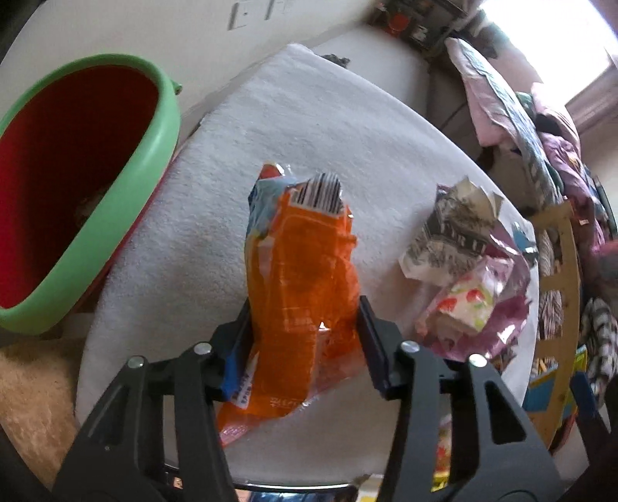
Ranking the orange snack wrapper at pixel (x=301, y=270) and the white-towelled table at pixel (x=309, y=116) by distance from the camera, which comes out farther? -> The white-towelled table
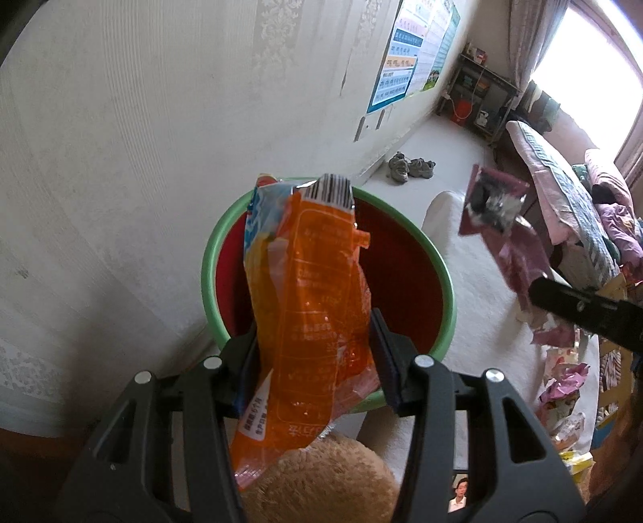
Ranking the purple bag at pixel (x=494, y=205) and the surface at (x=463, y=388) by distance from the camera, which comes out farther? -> The purple bag at pixel (x=494, y=205)
